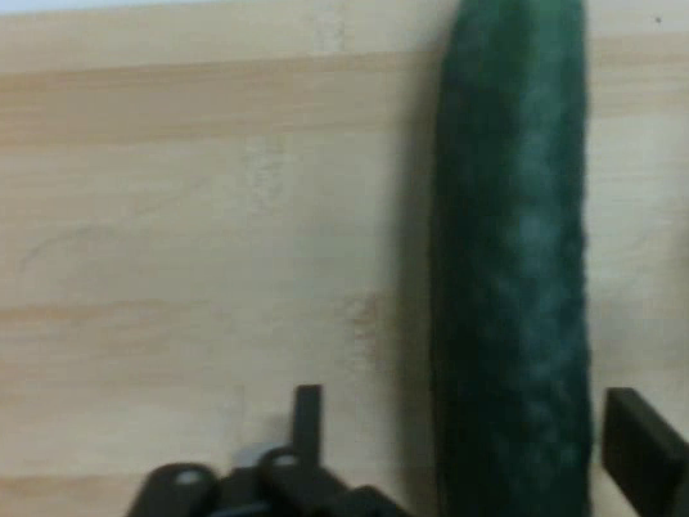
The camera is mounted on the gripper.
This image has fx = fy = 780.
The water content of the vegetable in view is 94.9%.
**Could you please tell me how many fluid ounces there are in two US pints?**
There are 32 US fluid ounces in two US pints.

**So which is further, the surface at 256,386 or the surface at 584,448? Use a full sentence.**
Given the surface at 256,386 and the surface at 584,448, the farther one from the lens is the surface at 256,386.

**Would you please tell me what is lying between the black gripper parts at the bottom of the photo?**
A cucumber

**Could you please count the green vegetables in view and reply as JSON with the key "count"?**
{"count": 1}

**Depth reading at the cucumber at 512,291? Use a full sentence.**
From the viewpoint of this photo, the cucumber at 512,291 is 17.3 centimetres away.

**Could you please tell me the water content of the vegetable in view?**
The vegetable's water content is 94.9%.

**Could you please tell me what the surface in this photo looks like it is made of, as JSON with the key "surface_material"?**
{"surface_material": "light wood"}

